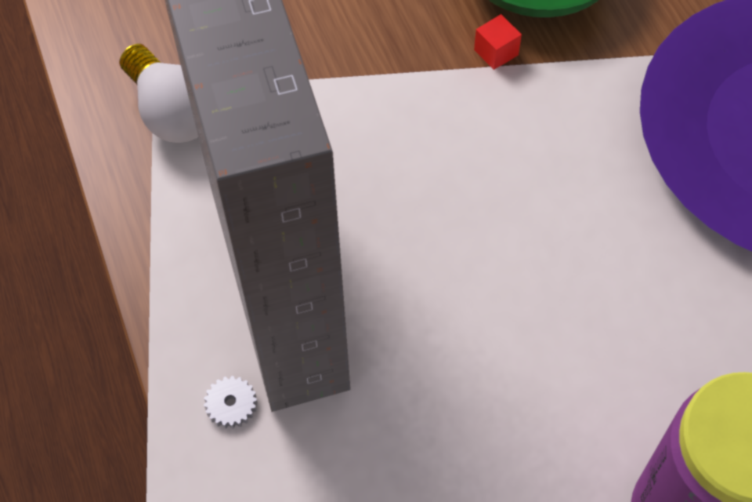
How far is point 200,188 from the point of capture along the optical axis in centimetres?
88.4

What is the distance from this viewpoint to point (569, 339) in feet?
2.69

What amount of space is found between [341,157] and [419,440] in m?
0.23

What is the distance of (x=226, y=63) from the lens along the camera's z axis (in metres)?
0.58

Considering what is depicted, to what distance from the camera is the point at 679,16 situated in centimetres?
96.2

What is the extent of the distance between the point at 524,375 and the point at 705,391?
0.606ft

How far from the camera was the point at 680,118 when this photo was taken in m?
0.90

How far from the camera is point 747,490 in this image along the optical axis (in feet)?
2.01

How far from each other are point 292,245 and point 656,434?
31.4cm

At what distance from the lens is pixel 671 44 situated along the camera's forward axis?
3.029 ft

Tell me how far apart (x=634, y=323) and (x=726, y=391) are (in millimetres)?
188

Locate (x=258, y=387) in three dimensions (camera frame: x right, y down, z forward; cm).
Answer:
(-8.1, 9.3, 80.5)

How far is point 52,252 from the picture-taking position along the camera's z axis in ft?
5.64

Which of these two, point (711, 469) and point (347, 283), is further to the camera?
point (347, 283)

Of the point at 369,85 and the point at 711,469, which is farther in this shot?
the point at 369,85

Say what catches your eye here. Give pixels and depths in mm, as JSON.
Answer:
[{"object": "box", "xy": [269, 188], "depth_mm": 562}, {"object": "cube", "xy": [497, 41], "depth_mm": 917}]

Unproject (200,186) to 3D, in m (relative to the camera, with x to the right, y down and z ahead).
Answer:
(-0.131, -0.049, 0.885)
